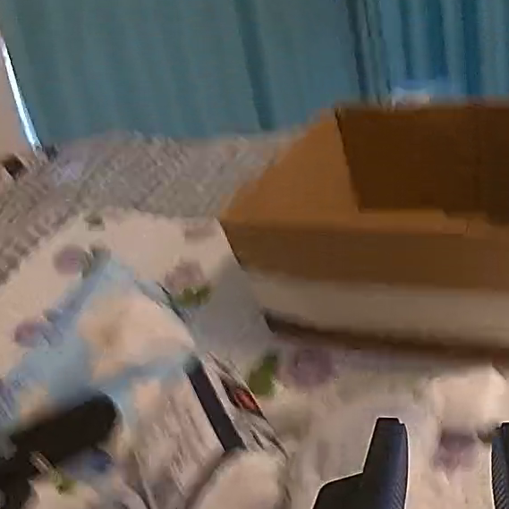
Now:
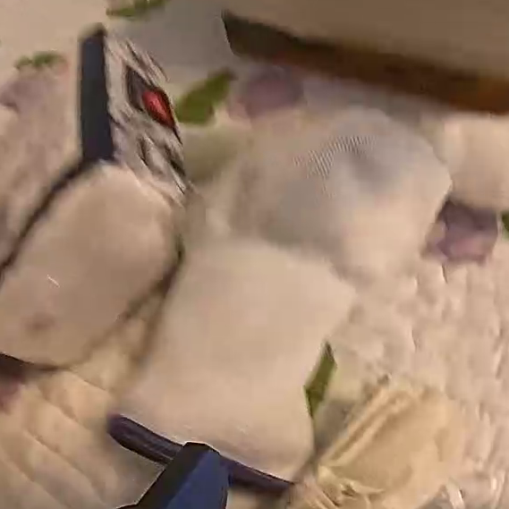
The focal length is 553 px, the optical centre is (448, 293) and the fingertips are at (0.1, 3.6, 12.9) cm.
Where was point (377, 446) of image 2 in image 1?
out of view
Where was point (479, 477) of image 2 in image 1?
out of view
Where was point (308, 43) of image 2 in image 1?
[327, 331]
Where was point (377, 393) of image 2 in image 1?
out of view
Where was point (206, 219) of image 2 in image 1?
[300, 473]
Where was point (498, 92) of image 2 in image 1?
[460, 349]
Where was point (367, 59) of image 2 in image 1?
[369, 338]
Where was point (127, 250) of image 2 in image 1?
[258, 497]
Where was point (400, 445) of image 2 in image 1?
out of view
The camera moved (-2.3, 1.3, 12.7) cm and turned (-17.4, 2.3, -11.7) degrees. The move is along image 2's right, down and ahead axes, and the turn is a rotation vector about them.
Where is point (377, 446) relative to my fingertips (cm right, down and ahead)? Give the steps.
In image 1: out of view, so can't triangulate
Depth by eye ≈ 13.5 cm
Right of the camera ≈ -1.8 cm
Down from the camera ≈ 3.9 cm
From the fingertips = (right, down, depth) - fingertips = (-1.8, 3.9, 13.5) - (0.1, 3.6, 12.9) = (-1.9, 0.3, 0.6) cm
Between the fingers? maybe
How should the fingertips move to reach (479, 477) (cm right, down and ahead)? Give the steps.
In image 1: out of view, so can't triangulate
Depth by eye ≈ 15.7 cm
Right of the camera ≈ 0.9 cm
Down from the camera ≈ 5.4 cm
From the fingertips = (right, down, depth) - fingertips = (0.9, 5.4, 15.7) - (0.1, 3.6, 12.9) = (0.8, 1.8, 2.8) cm
Between the fingers? no
